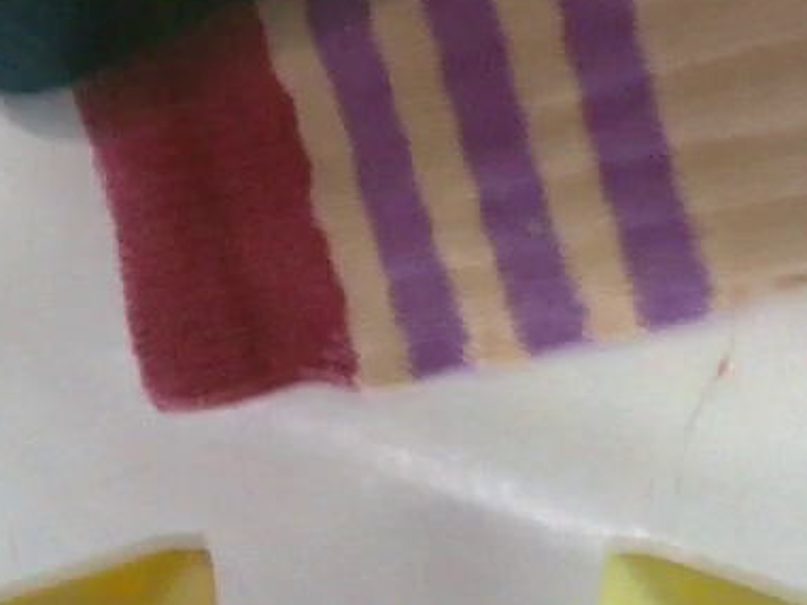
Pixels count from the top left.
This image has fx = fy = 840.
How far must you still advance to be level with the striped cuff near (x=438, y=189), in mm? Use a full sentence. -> The gripper's remaining advance to be level with the striped cuff near (x=438, y=189) is 74 millimeters.
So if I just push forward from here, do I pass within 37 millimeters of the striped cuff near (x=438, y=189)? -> Yes.
